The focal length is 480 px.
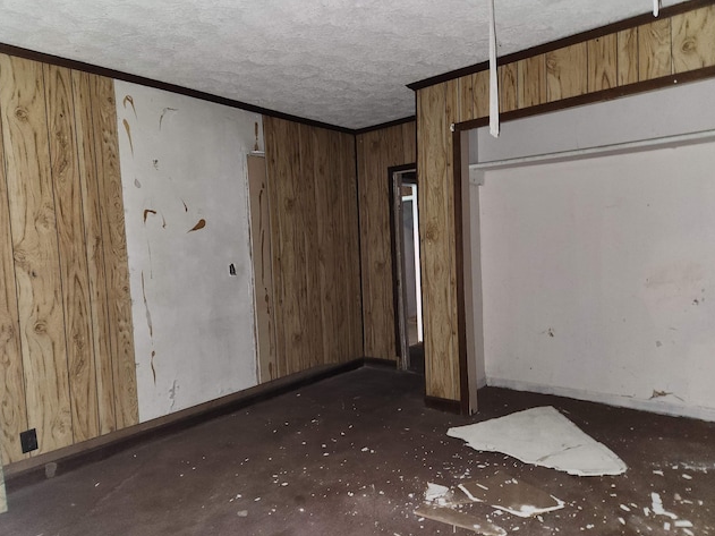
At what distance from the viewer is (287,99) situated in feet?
13.8

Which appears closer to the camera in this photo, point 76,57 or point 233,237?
point 76,57

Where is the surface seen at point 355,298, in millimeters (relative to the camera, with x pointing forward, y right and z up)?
(5643, -26, -358)

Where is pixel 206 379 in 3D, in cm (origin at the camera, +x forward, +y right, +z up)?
(402, -126, -93)

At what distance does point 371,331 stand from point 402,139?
220 centimetres

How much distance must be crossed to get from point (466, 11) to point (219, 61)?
167 centimetres

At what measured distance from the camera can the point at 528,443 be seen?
3.32m

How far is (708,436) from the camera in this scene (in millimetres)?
3317

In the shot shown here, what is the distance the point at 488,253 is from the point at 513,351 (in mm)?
982

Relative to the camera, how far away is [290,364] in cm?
481

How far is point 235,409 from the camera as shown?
168 inches

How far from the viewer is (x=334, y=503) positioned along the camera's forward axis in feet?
8.68

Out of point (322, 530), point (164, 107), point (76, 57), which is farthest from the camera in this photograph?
point (164, 107)

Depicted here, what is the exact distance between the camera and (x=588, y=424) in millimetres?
3629

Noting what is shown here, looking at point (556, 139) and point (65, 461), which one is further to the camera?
point (556, 139)

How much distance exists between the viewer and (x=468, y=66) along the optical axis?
359 centimetres

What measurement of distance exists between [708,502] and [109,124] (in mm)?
4321

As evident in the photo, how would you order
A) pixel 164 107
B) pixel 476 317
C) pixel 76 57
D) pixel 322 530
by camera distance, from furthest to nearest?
1. pixel 476 317
2. pixel 164 107
3. pixel 76 57
4. pixel 322 530

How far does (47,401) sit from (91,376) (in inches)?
11.6

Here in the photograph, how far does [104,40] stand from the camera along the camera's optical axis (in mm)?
2910

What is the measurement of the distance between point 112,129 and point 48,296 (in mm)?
1246

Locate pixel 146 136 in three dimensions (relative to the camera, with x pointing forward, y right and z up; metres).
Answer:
(3.63, -1.59, 0.99)

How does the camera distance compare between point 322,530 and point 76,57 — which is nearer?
point 322,530
